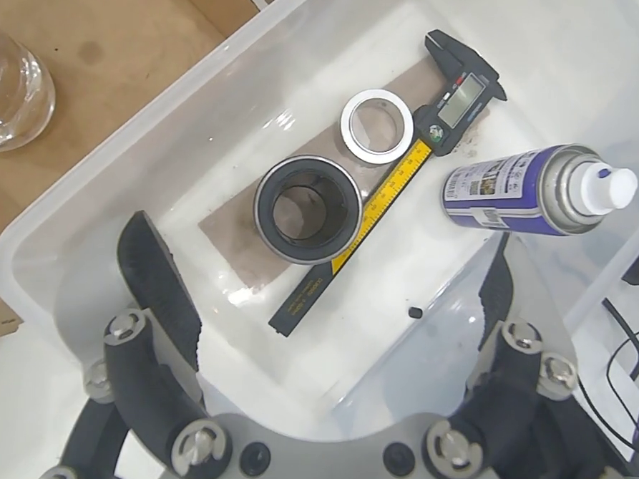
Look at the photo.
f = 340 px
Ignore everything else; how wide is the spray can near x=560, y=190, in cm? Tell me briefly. For the spray can near x=560, y=190, the width is 4.0 cm.
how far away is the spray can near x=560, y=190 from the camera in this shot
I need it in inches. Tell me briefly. Along the camera's viewing axis, the spray can near x=560, y=190 is 5.9 in out.
